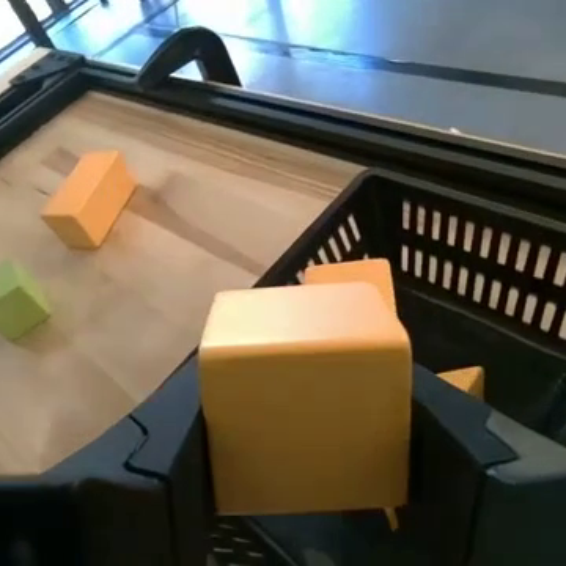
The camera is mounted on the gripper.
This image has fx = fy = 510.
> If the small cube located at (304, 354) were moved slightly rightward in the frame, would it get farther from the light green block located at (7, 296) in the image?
Yes
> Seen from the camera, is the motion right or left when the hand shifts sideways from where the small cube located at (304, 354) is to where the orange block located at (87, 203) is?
Left
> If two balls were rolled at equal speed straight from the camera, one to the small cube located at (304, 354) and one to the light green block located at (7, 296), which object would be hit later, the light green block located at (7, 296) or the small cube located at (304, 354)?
The light green block
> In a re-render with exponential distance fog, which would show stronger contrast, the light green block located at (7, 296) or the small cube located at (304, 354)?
The small cube
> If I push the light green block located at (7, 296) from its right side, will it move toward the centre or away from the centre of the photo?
Away from the centre
